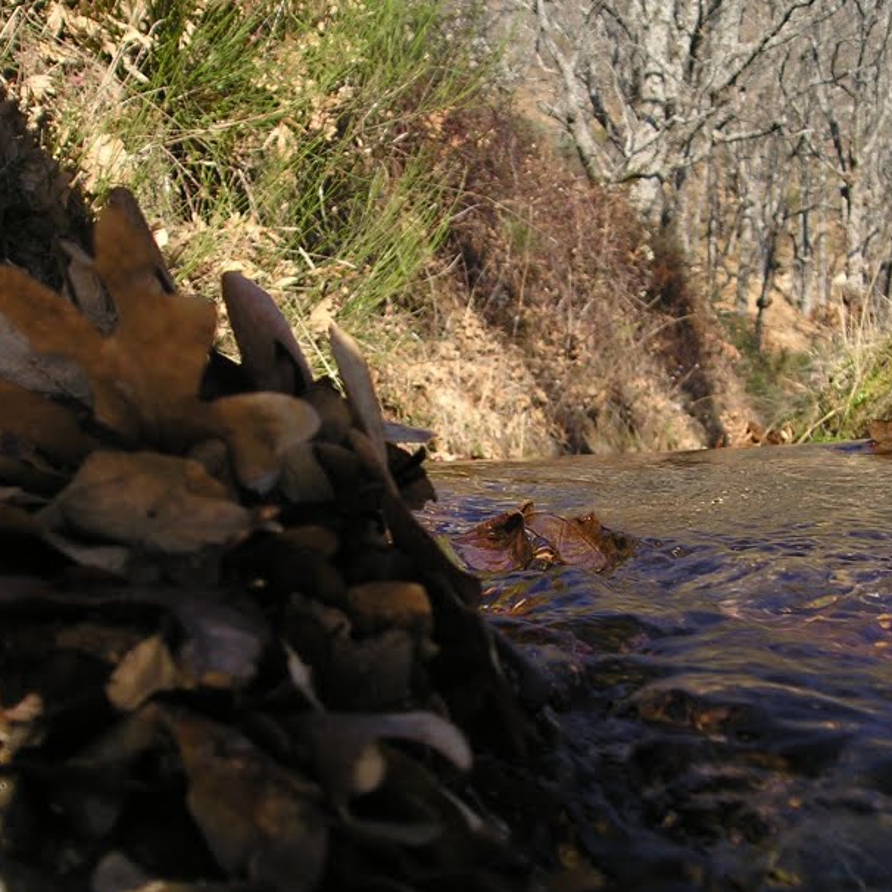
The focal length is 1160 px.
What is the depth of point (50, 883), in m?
0.220
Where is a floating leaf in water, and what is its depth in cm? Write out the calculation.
Position in the image: (540, 542)
Edges: (452, 540), (633, 543)
Size in pixels = √((633 − 452)² + (543 − 540)²) = 181 px
Actual size ≈ 8.9 cm
Distance = focal length × actual size ÷ size in pixels = 1160 × 8.9 ÷ 181 = 57.0 cm
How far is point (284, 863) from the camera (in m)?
0.213
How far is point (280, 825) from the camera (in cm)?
21.6
